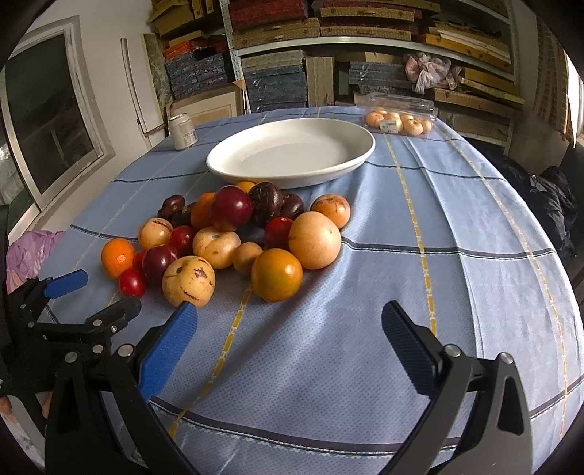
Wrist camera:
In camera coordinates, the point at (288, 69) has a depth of 43.0 inches.
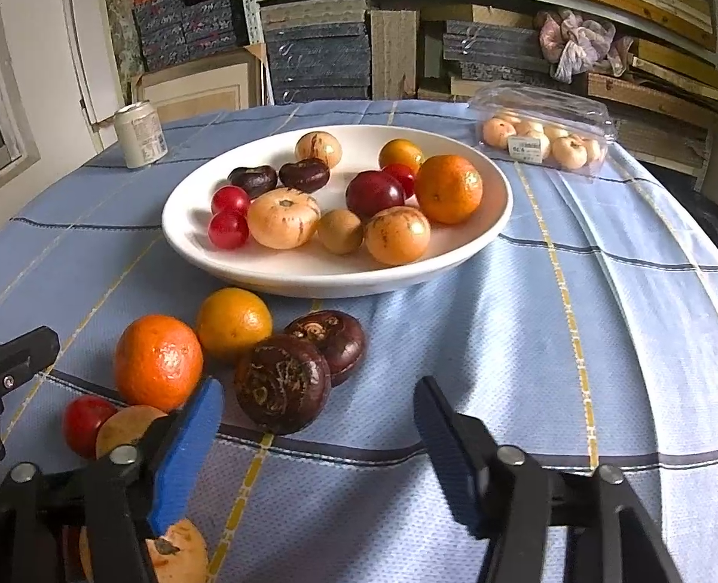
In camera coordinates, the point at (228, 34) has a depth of 45.7 inches.
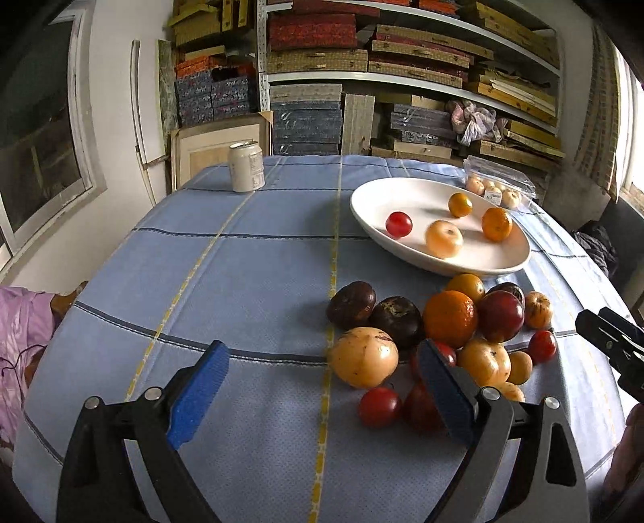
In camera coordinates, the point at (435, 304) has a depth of 6.9 inches.
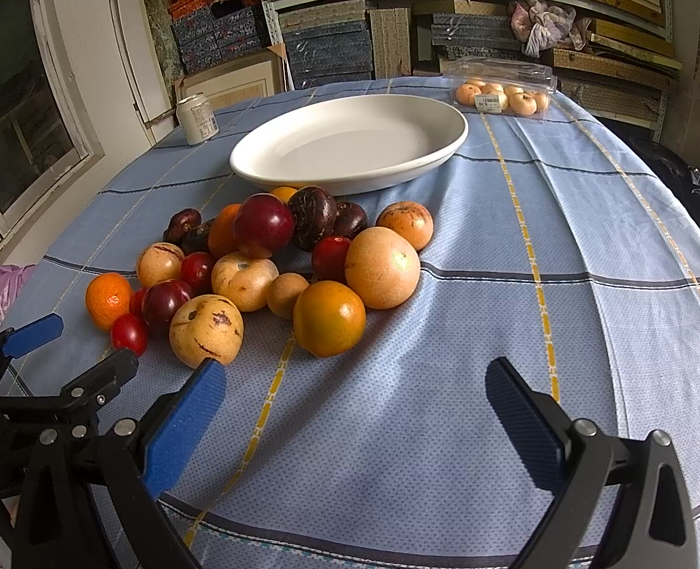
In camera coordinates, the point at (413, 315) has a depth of 6.9 inches.
